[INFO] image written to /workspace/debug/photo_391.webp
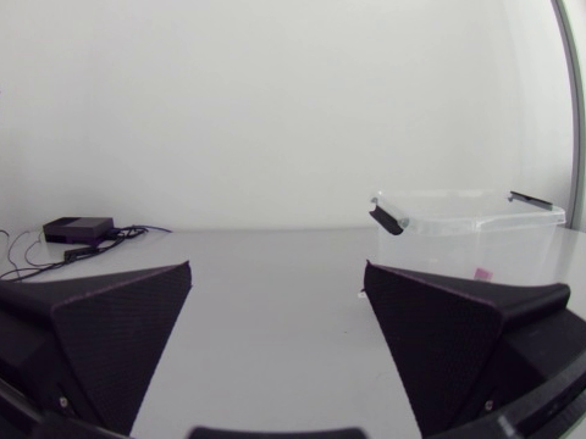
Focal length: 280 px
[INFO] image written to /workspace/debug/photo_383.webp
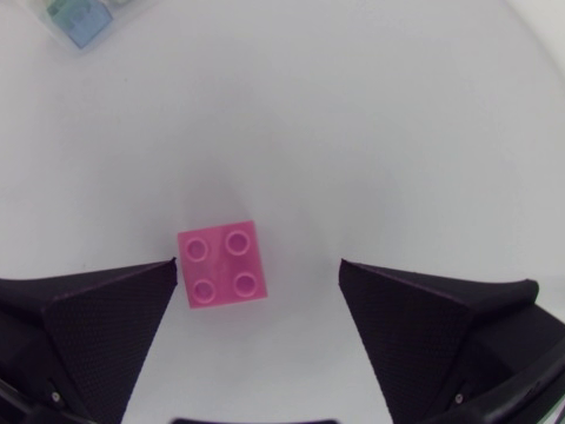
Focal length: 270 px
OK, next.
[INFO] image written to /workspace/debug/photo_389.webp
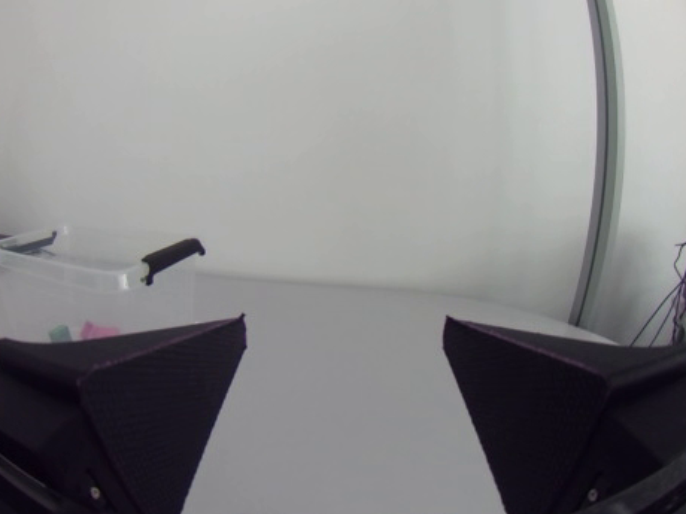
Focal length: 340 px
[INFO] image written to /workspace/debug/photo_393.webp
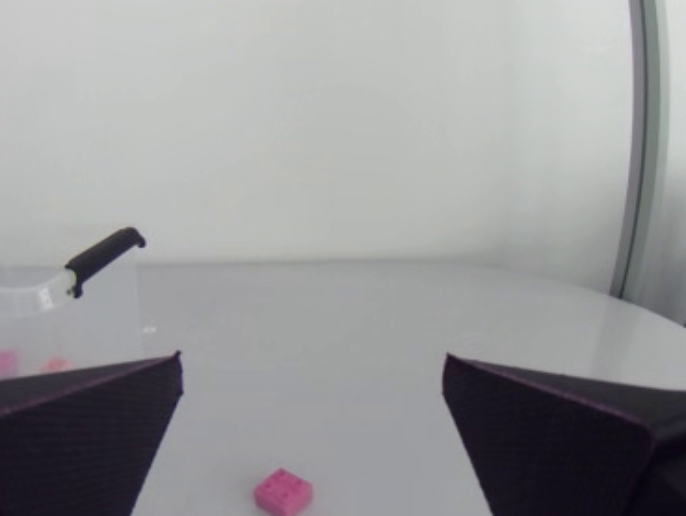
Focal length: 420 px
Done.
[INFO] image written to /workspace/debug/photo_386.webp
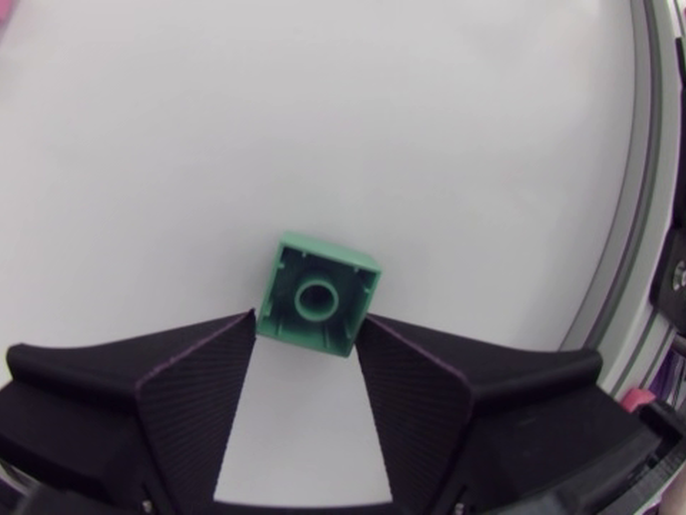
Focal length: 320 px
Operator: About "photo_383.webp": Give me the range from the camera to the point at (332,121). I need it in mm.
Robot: 135 mm
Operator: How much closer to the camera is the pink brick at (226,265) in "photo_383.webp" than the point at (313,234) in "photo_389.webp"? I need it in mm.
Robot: 693 mm
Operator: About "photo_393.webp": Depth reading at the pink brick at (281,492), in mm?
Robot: 268 mm
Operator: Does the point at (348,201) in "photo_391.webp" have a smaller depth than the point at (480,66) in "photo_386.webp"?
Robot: No
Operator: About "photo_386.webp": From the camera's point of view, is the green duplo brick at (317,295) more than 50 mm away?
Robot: Yes
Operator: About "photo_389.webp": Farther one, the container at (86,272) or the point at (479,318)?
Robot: The point at (479,318)
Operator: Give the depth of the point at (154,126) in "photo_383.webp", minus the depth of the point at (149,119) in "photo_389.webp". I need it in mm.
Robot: -591 mm
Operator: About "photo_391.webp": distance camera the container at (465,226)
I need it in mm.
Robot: 243 mm
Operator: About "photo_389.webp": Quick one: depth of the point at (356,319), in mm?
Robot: 626 mm
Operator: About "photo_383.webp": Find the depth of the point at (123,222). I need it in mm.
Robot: 116 mm
